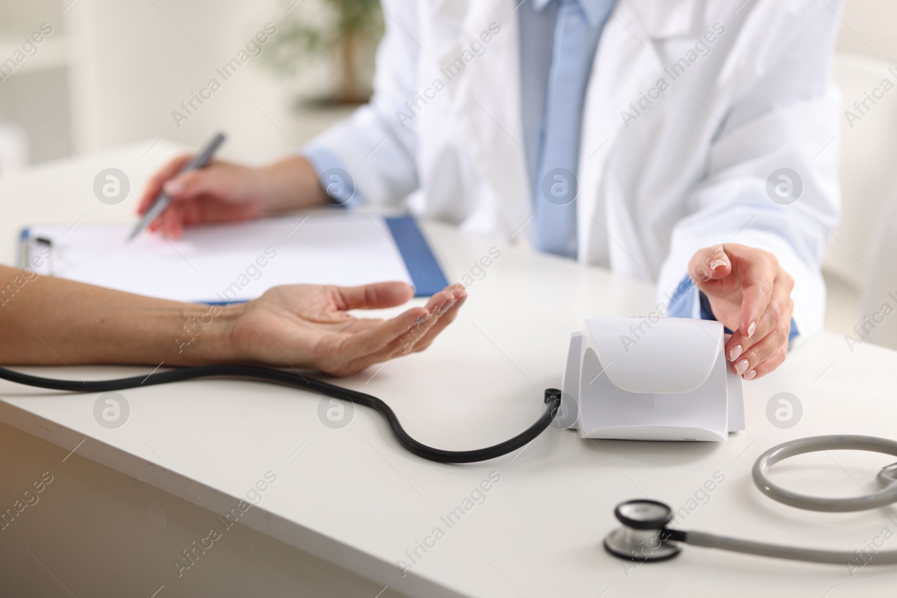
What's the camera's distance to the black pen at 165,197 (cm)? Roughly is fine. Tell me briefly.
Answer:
It's roughly 103 cm from the lens.
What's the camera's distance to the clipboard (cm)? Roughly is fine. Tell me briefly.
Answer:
It's roughly 98 cm from the lens.
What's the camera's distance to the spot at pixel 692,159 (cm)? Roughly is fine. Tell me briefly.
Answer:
It's roughly 101 cm from the lens.
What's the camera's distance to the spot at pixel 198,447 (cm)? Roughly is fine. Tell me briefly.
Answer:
It's roughly 71 cm from the lens.
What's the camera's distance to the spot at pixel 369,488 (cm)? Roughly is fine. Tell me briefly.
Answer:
It's roughly 68 cm from the lens.
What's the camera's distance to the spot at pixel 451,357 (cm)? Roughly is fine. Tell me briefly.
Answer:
It's roughly 82 cm from the lens.
